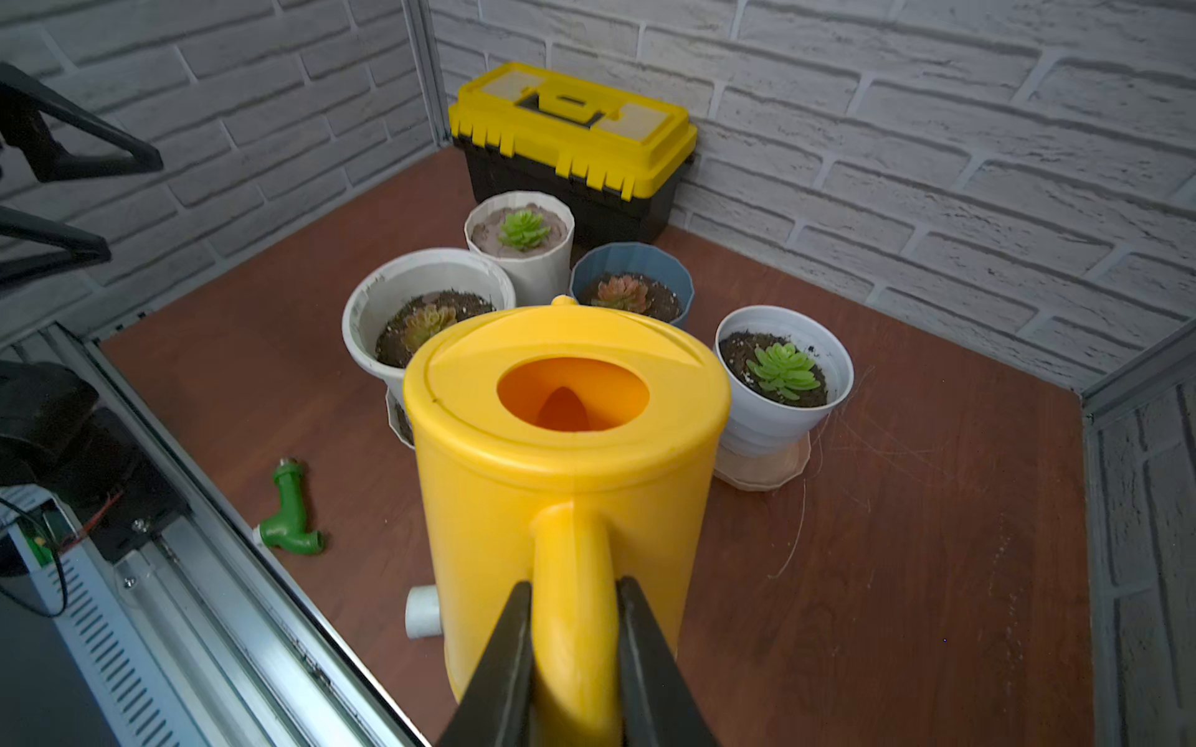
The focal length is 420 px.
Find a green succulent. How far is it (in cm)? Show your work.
Position in the image: (782, 375)
Endpoints: (758, 382), (809, 356)
Apparent size = sqrt((809 - 758)**2 + (382 - 356)**2) = 57 px
Actual size ~ 5.5 cm
Depth = focal length * actual size / apparent size = 420 * 5.5 / 57 = 40.5 cm
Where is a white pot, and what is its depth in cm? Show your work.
Position in the image: (537, 273)
Endpoints: (469, 248), (570, 248)
Apparent size = 570 - 469 = 101 px
Actual size ~ 13.1 cm
Depth = focal length * actual size / apparent size = 420 * 13.1 / 101 = 54.5 cm
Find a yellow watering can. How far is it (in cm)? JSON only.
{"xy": [545, 473], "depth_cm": 8.1}
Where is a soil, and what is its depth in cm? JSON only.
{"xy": [737, 348], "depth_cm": 44.9}
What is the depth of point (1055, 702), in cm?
34.5
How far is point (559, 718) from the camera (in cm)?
6.5
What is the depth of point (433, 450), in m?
0.092
